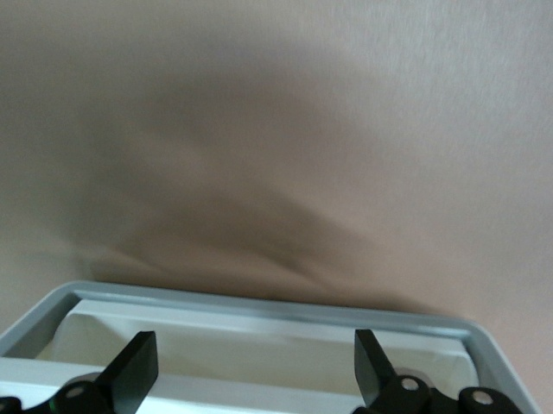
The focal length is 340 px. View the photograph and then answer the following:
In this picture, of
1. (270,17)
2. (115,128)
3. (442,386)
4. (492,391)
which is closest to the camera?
(492,391)

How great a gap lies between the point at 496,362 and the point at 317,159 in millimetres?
152

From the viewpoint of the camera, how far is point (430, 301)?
8.42 inches

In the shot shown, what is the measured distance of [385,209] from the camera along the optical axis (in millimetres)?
189

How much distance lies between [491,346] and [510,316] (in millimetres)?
30

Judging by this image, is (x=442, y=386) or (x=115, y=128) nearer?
(x=115, y=128)

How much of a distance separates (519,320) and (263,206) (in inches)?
7.05

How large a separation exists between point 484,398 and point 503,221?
0.121 meters

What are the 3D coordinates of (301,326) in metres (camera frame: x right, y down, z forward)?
(0.014, 0.073, 0.209)

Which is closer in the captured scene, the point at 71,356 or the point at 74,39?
the point at 74,39

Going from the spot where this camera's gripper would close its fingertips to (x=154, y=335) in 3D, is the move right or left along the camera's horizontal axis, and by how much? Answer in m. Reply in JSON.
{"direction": "left", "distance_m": 0.045}

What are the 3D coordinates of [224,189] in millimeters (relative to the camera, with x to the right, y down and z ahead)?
(-32, -12, 195)

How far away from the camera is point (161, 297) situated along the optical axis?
0.215 m

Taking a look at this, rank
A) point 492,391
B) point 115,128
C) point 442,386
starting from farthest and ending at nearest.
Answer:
point 442,386, point 115,128, point 492,391

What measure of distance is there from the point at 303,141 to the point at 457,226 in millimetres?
100

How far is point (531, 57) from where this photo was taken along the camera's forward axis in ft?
0.486

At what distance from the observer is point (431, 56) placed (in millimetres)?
152

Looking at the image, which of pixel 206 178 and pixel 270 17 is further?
pixel 206 178

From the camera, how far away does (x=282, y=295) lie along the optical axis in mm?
226

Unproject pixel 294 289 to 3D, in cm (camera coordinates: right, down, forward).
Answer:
(1.0, 5.2, 22.2)

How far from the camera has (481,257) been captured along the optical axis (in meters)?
0.195

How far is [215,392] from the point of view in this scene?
0.151 meters

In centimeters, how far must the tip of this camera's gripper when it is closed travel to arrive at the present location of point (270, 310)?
5.0

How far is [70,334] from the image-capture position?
209 millimetres

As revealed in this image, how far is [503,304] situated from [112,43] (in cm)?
26.9

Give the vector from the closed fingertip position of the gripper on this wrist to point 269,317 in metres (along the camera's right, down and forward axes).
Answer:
(0.004, 0.006, 0.048)

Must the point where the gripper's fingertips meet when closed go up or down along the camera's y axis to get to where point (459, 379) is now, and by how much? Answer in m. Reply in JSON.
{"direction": "down", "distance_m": 0.039}
